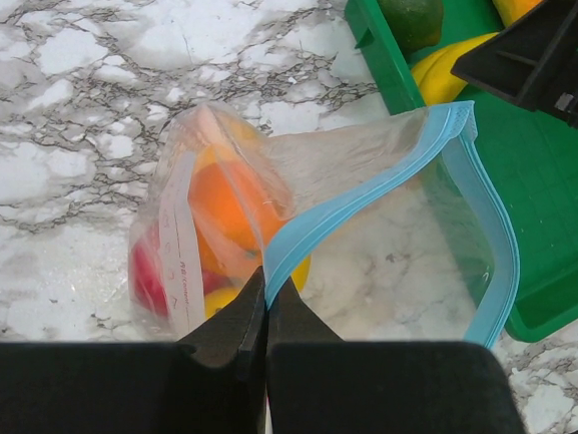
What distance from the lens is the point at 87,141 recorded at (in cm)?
34.1

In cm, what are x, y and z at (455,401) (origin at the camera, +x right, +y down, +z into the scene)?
(1.3, 1.4, 3.0)

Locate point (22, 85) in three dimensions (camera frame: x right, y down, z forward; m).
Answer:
(-0.231, -0.113, 0.339)

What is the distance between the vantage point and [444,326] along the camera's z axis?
372 mm

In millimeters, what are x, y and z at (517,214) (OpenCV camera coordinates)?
(237, -2, 403)

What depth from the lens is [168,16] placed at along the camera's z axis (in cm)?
37.3

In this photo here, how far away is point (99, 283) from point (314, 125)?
0.782ft

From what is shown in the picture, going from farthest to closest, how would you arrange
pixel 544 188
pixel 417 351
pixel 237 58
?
pixel 544 188 → pixel 237 58 → pixel 417 351

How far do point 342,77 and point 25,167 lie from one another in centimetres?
29.9

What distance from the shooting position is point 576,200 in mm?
419

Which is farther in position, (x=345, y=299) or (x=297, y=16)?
(x=297, y=16)

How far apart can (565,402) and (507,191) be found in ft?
0.715

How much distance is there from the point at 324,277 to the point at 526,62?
0.222m

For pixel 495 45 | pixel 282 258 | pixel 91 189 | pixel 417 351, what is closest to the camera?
pixel 417 351

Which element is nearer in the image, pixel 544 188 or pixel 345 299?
pixel 345 299

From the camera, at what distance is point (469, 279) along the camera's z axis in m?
0.384

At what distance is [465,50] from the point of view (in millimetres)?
337

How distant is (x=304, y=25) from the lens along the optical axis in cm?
39.7

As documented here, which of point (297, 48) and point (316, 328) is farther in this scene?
point (297, 48)

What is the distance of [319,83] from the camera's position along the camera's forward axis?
0.390 meters

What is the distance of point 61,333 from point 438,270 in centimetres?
33.9

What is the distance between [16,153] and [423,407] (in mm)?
390

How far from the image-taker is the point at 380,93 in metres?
0.400
